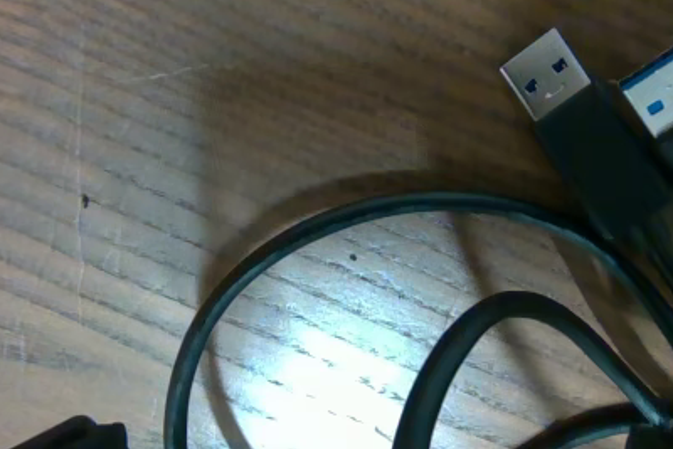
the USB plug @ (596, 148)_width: 14 millimetres
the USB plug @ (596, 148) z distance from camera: 102 millimetres
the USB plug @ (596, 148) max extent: 40 millimetres
